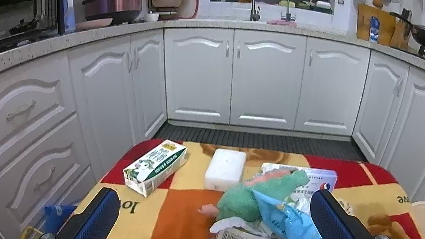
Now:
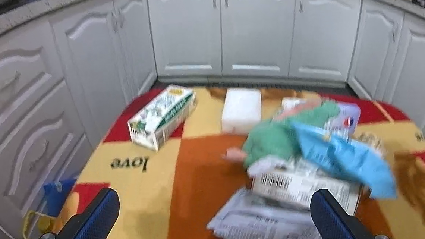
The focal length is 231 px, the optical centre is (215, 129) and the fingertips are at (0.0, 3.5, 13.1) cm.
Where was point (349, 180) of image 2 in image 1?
out of view
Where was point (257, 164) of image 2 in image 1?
[220, 223]
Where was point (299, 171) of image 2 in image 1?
[256, 233]
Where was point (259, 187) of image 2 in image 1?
out of view
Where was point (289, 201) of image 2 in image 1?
out of view
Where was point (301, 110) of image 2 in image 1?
[271, 178]
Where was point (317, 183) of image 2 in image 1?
out of view
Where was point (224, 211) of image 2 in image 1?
out of view
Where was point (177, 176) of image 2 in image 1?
[158, 221]
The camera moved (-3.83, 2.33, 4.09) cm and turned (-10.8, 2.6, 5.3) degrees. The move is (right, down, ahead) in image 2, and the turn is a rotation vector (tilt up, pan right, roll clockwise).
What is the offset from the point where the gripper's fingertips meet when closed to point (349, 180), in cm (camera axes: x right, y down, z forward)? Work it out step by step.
Same point in image 1: out of view, so can't triangulate
Estimated depth: about 16.3 cm
Right of the camera: about 11.1 cm
Down from the camera: about 4.2 cm
From the fingertips = (right, down, depth) - fingertips = (11.1, 4.2, 16.3) - (0.0, 3.5, 13.1) = (11.1, 0.7, 3.2) cm
Is that point where the fingertips would close? no
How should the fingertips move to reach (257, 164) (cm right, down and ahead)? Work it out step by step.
Same point in image 1: (220, 223)
Lens distortion: small
Without the rotation = (220, 223) rotated by (10.8, -2.6, -5.3) degrees = (216, 175)
Parallax in x = 216 - 257 = -41 px
Pixels from centre = 216 - 215 = 1 px
Depth = (focal length * move right - pixels from centre * move ahead) / parallax = (231 * (-3.83) - 1 * 4.09) / (-41) = (-884.73 - 4.09) / (-41) = -888.82 / (-41) = 21.7 cm
Right of the camera: about 4.1 cm
Down from the camera: about 3.4 cm
From the fingertips = (right, down, depth) - fingertips = (4.1, 3.4, 21.7) - (0.0, 3.5, 13.1) = (4.1, -0.1, 8.6) cm
Is that point where the fingertips would close? no
